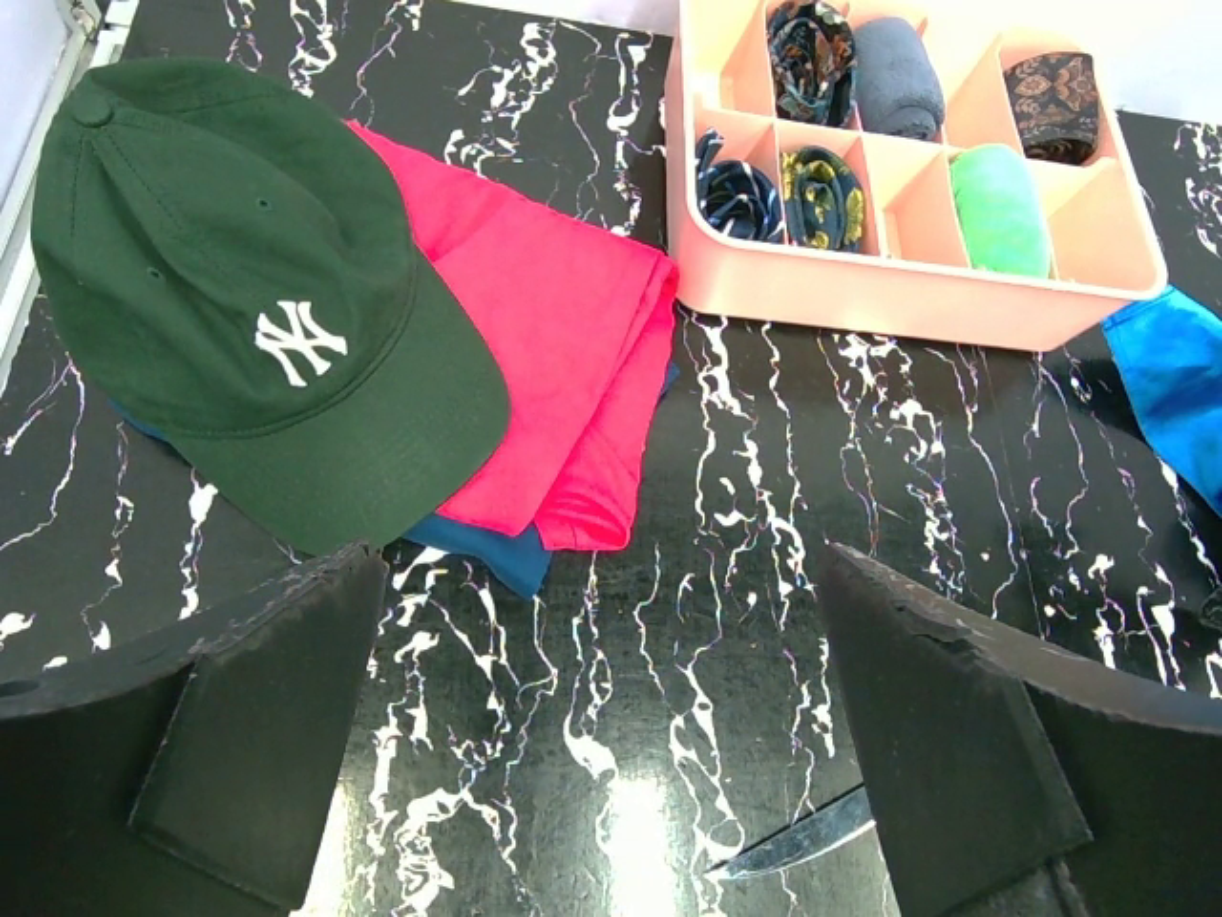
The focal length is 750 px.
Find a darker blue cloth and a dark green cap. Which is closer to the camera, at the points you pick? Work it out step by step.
Darker blue cloth: at (1165, 339), depth ≈ 48.4 cm
Dark green cap: at (243, 291), depth ≈ 32.8 cm
Comparison: 32.8 < 48.4
Closer to the camera: dark green cap
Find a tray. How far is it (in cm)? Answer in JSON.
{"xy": [909, 285], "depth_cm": 44.0}
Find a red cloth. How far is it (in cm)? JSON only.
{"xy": [569, 300], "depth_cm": 42.6}
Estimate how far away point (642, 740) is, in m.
0.378
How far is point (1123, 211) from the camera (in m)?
0.481
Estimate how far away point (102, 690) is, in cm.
7.1
